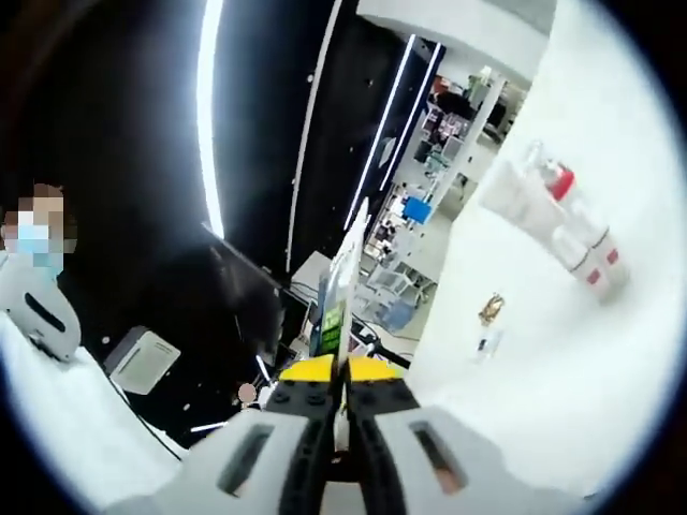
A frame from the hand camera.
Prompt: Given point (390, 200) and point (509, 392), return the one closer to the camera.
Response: Point (509, 392)

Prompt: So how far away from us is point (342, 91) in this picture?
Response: 2.7 metres

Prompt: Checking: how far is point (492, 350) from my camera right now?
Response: 0.3 metres

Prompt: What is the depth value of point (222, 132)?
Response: 1.6 metres

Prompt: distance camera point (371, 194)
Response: 5.8 metres

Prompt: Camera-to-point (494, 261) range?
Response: 0.5 metres

